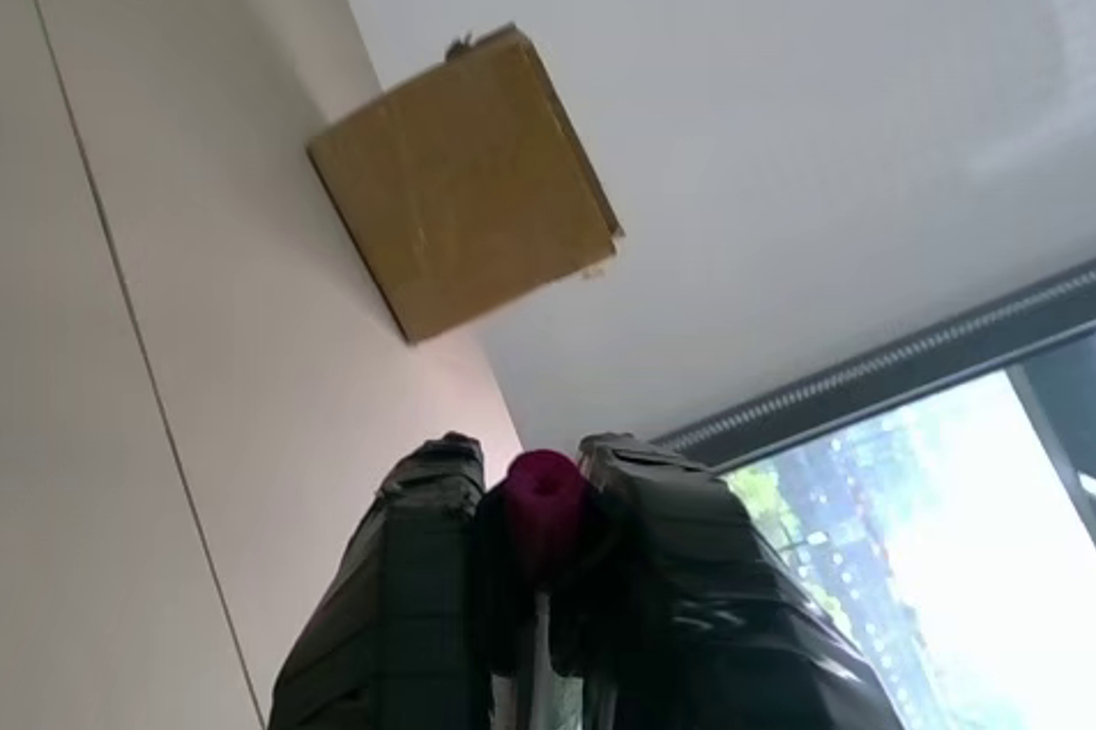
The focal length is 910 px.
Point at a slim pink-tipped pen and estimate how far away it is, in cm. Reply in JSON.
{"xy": [539, 510], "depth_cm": 7.7}
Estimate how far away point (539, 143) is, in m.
0.48
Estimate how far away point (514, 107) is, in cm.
48.5
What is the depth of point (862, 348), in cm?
90.1
